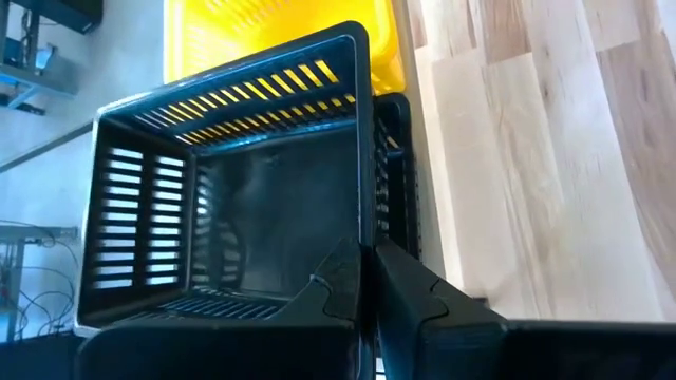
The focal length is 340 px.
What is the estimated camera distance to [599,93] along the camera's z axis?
0.279m

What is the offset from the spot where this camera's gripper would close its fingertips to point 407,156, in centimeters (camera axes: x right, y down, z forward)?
(1.8, -3.5, 3.7)

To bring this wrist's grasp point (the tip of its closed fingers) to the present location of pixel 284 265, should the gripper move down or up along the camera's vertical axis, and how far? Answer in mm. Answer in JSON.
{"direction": "down", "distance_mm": 21}

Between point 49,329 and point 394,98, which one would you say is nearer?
point 394,98

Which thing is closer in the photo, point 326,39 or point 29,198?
point 326,39

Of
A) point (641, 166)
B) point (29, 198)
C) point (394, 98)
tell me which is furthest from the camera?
point (29, 198)

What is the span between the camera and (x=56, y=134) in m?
2.682

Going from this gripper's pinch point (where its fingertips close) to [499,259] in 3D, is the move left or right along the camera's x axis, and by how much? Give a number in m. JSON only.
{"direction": "right", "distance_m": 0.130}

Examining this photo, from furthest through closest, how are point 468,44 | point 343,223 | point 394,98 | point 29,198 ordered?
point 29,198 → point 468,44 → point 343,223 → point 394,98

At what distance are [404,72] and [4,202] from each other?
13.490ft

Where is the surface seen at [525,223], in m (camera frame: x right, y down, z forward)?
(0.160, 0.026, 0.294)

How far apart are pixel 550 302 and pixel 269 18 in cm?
31.7

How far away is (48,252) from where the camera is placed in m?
2.452

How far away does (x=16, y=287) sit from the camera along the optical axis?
2264 millimetres

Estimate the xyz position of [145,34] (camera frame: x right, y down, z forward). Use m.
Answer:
(-1.280, -1.042, 2.219)

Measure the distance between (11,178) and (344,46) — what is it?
161.43 inches

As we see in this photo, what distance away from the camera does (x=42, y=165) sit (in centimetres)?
272.6

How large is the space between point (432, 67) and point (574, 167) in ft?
0.539

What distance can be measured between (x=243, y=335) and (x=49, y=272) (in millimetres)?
3193

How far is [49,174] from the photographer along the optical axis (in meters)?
2.649

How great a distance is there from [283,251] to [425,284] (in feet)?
0.422

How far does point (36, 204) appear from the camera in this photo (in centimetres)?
268.1

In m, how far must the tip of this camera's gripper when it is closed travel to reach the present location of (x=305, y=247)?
0.081

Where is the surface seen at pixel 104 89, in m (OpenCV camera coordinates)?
(-1.672, -0.736, 2.393)

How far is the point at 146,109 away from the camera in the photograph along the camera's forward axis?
180 millimetres

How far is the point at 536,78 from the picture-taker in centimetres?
30.4

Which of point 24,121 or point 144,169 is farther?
point 24,121
